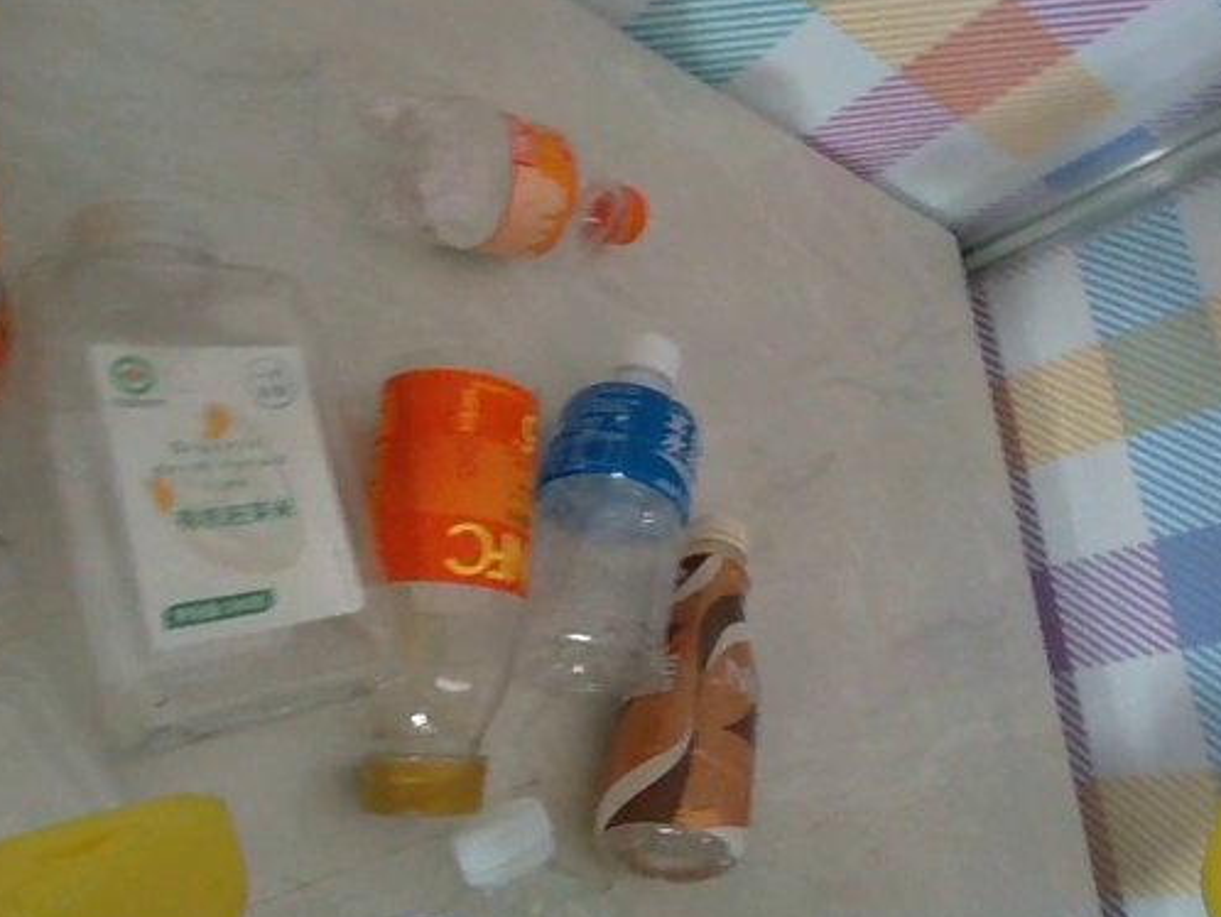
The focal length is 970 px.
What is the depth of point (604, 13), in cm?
56.9
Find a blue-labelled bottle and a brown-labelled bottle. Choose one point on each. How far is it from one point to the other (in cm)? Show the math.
Blue-labelled bottle: pixel (611, 467), depth ≈ 38.4 cm
Brown-labelled bottle: pixel (680, 736), depth ≈ 37.1 cm
Gap in the image plane ≈ 10.8 cm
Depth gap = 38.4 - 37.1 = 1.3 cm
Distance = √(gap in the image plane² + depth gap²) = √(10.8² + 1.3²) = 10.9 cm
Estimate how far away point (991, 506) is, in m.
0.741
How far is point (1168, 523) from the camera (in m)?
0.755
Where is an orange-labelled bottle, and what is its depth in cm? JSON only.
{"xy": [452, 540], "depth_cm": 31.8}
